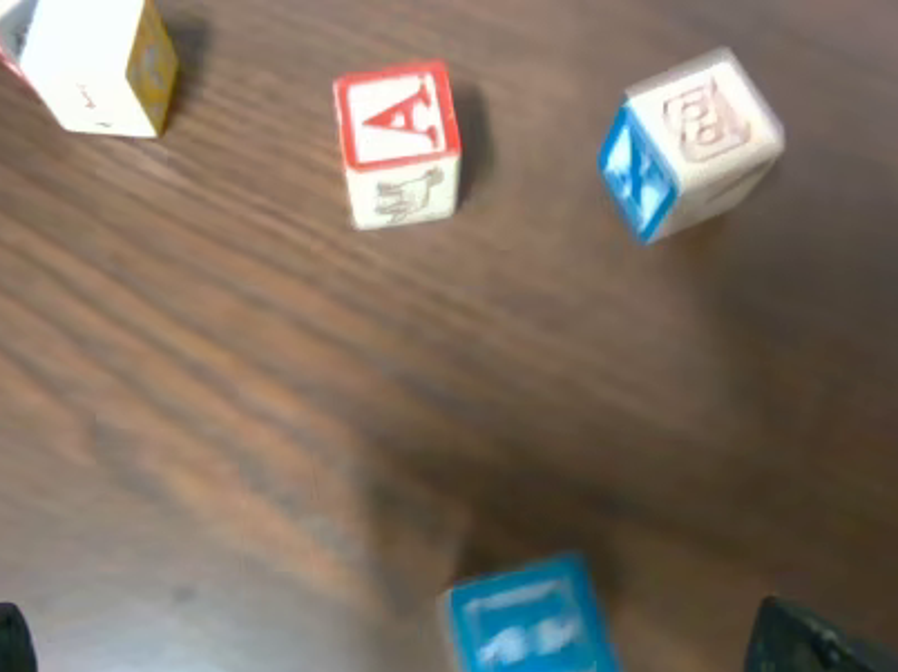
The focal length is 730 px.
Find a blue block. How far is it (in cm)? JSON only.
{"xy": [539, 661], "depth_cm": 15.2}
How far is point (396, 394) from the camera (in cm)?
20.0
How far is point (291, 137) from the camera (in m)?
0.224
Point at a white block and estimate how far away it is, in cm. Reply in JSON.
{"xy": [691, 148], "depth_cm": 17.7}
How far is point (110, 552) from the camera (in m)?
0.193
